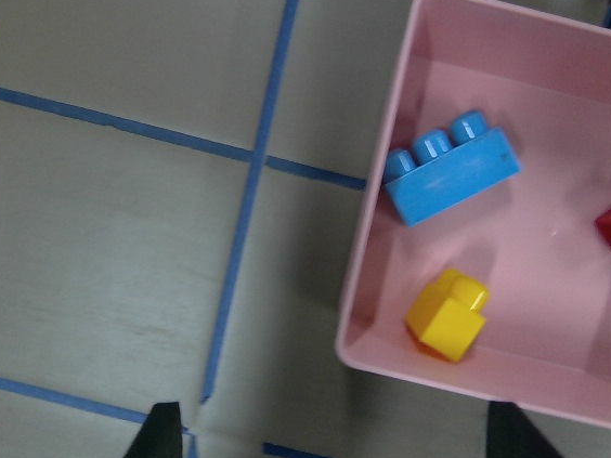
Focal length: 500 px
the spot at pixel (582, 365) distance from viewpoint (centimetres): 42.5
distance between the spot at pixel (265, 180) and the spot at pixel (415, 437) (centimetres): 25.2
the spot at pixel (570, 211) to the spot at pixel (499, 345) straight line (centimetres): 12.5
